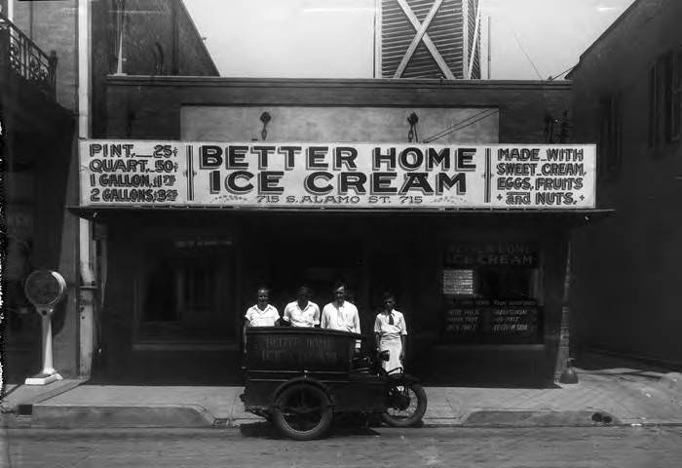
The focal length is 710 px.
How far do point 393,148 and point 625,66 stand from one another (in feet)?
30.2

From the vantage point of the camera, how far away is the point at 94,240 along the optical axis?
12672 millimetres

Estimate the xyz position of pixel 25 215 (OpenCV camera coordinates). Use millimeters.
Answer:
(-5686, -325, 12773)

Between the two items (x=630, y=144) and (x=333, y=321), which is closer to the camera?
(x=333, y=321)

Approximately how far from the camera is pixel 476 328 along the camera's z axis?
41.5 feet

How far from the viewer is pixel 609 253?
18.5m

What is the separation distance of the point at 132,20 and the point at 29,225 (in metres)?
5.54

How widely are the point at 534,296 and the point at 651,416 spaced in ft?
10.3

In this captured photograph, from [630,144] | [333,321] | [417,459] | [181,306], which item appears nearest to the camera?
[417,459]

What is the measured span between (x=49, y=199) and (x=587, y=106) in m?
14.7

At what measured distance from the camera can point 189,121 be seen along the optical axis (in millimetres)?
12969

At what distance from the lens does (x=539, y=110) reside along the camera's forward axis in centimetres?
1289

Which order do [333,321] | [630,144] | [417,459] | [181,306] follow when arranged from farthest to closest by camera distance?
1. [630,144]
2. [181,306]
3. [333,321]
4. [417,459]

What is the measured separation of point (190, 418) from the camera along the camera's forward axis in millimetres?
9594

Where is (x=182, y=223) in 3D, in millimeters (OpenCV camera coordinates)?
(-2788, -180, 12469)

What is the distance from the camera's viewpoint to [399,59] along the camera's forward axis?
16469mm

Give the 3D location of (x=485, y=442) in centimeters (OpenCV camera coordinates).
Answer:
(175, 252, 857)

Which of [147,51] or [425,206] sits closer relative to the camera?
[425,206]

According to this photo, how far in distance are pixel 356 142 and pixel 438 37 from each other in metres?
6.44

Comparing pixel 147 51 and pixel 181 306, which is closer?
pixel 181 306

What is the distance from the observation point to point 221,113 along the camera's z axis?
12984 mm

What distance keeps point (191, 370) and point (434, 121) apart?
6255 millimetres

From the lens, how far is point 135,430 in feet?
30.5
